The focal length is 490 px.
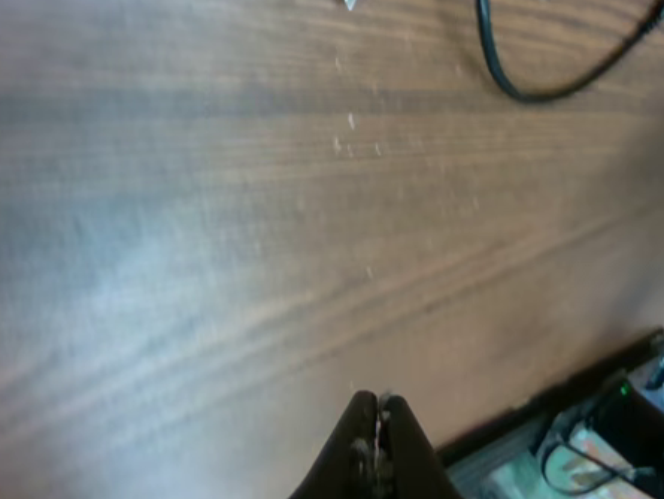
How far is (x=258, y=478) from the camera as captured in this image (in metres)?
0.288

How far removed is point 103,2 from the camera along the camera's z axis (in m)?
0.132

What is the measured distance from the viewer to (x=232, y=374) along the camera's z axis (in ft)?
0.757

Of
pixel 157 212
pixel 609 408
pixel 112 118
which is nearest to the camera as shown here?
pixel 112 118

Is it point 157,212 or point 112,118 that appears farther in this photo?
point 157,212

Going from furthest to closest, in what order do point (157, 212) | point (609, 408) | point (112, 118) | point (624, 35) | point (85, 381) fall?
point (609, 408)
point (624, 35)
point (85, 381)
point (157, 212)
point (112, 118)

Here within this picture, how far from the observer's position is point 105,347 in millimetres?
190

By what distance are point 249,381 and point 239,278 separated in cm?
6.4

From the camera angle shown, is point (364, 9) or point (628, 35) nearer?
point (364, 9)

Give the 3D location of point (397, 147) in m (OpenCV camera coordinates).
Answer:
(0.028, -0.044, 0.206)

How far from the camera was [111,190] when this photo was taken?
0.524ft

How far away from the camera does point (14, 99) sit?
0.444 ft

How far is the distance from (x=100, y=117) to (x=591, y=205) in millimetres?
297

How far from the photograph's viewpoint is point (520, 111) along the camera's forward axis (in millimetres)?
230

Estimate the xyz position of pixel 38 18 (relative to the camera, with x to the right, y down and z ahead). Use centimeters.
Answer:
(-7.3, -5.8, 12.8)

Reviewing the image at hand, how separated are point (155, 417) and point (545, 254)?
0.252 m

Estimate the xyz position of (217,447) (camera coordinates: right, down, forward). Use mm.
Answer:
(-58, 100, 254)

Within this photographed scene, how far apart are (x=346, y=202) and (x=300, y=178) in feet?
0.087

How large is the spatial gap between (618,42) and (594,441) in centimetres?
37.8

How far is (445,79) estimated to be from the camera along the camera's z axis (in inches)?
7.80

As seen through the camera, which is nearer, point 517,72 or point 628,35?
point 517,72

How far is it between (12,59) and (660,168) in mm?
386

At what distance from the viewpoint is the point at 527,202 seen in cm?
27.5
